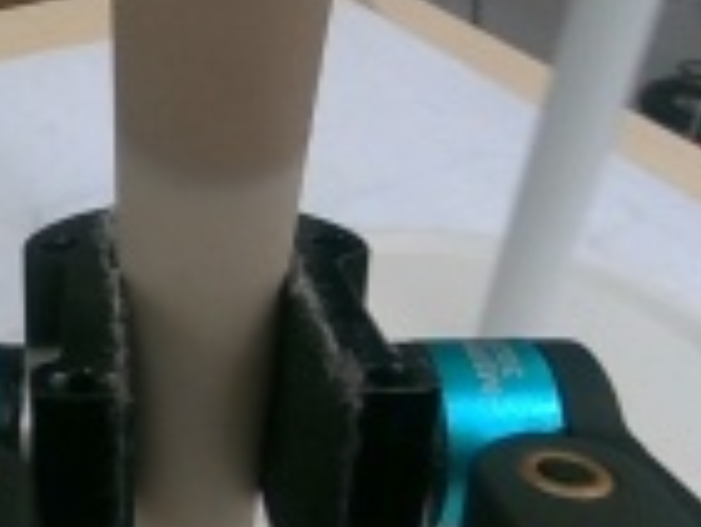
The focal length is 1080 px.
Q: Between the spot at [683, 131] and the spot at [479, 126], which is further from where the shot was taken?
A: the spot at [683, 131]
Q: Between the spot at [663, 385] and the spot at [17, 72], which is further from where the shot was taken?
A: the spot at [17, 72]
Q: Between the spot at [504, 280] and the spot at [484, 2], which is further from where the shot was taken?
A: the spot at [484, 2]
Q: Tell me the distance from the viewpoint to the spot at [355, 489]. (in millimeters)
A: 82 millimeters
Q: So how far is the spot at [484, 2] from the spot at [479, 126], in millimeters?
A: 1914 millimeters
